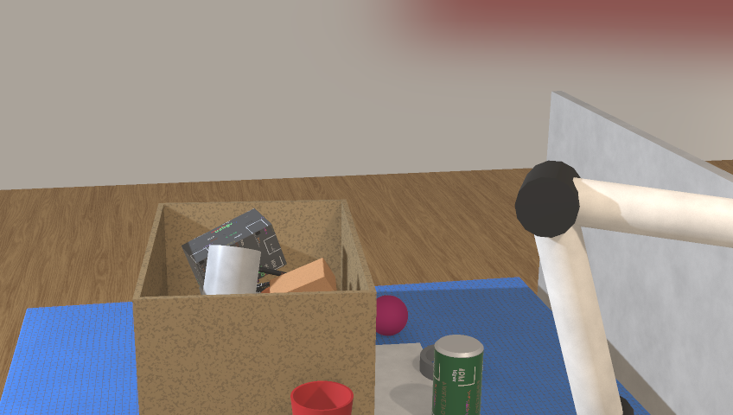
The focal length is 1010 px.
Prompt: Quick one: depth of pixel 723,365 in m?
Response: 1.32 m

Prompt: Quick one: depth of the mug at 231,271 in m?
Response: 1.36 m

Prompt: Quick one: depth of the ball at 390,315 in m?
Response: 1.63 m

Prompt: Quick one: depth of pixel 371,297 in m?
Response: 1.27 m

